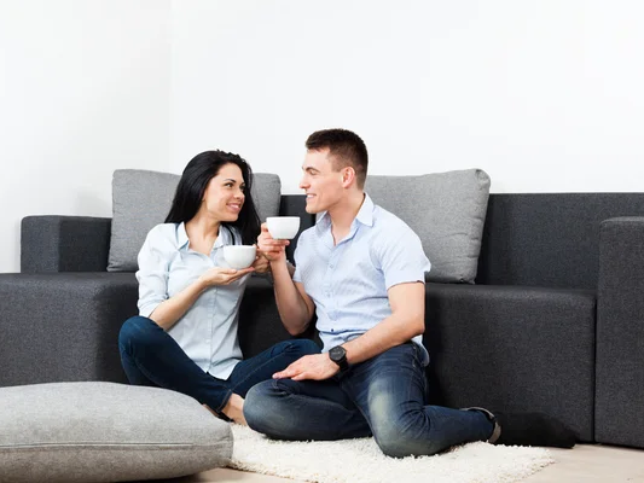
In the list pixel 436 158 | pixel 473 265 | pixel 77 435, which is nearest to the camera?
pixel 77 435

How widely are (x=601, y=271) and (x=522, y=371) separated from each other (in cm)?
40

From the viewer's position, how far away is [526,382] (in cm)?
309

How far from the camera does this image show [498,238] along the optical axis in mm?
3751

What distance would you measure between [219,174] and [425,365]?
931 mm

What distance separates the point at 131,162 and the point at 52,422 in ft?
9.19

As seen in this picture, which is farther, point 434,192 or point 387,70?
point 387,70

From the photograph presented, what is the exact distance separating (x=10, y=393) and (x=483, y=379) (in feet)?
4.87

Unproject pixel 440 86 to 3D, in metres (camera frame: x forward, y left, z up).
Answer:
(4.25, -0.50, 0.66)

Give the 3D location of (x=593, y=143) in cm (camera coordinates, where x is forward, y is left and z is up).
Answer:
(388, -106, 38)

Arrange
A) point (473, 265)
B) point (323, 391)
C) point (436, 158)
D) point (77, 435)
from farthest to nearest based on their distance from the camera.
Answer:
1. point (436, 158)
2. point (473, 265)
3. point (323, 391)
4. point (77, 435)

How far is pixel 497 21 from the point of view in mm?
4103

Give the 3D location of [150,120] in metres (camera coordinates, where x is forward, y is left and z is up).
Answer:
(5.05, 0.87, 0.62)

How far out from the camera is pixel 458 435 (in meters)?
2.75

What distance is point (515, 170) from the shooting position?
13.3 ft

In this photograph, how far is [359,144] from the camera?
310 centimetres

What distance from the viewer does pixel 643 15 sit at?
12.4ft

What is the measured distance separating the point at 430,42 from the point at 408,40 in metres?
0.11

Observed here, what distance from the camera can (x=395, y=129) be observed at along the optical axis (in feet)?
14.4

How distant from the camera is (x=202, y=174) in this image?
3296 millimetres

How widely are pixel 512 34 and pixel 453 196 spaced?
32.8 inches

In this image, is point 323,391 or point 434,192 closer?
point 323,391

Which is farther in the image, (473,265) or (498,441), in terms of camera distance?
(473,265)
